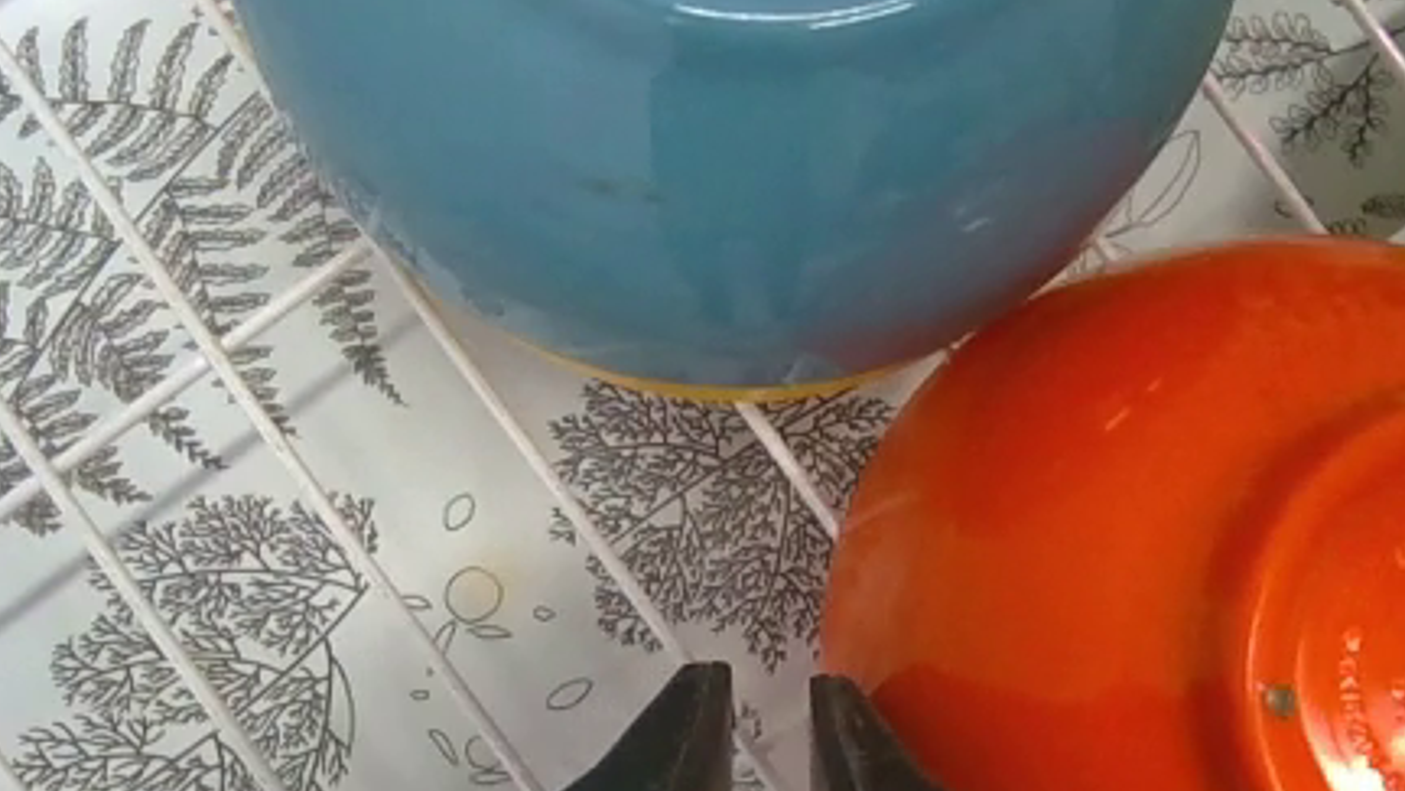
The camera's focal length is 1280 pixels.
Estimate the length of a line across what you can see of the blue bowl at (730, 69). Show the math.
Physical span ≈ 9.5 cm
Edges: (265, 71), (1201, 71)
Apparent span = 1201 − 265 = 936 px
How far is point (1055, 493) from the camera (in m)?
0.128
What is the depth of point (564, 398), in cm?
21.2
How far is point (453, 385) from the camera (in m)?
0.210
